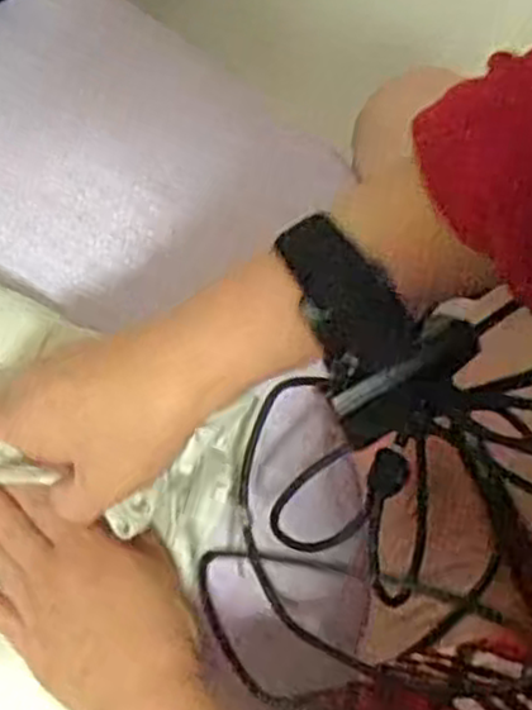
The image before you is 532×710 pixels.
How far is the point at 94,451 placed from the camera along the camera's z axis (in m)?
0.38

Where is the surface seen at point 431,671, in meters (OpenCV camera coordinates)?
(0.075, 0.145, 0.446)

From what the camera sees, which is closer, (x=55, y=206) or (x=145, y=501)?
(x=145, y=501)

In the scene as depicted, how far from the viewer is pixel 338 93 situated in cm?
135.2

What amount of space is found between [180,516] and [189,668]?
0.10 meters

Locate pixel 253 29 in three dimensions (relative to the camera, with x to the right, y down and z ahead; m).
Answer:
(-0.016, -0.494, 1.307)

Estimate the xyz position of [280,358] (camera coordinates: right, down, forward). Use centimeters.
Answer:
(0.5, 0.1, 35.8)

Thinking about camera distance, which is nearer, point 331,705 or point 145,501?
point 145,501

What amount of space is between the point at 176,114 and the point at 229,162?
0.170 ft

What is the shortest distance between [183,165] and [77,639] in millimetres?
298

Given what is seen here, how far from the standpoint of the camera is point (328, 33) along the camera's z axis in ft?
4.27

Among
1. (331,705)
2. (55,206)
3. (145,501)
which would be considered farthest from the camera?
(55,206)

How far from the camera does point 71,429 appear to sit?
0.38 meters

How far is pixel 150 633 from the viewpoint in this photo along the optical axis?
41.0cm

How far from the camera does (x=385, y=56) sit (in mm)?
1306

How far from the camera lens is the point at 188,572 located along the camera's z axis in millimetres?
482

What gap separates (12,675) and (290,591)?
156 mm

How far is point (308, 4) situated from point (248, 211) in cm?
84.3

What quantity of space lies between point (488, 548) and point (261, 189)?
24.7cm

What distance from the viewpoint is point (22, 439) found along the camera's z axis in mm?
386

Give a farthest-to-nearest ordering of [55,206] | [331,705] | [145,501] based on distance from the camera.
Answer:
[55,206]
[331,705]
[145,501]

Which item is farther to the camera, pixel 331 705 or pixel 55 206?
pixel 55 206

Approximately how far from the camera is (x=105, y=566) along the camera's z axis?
17.24 inches
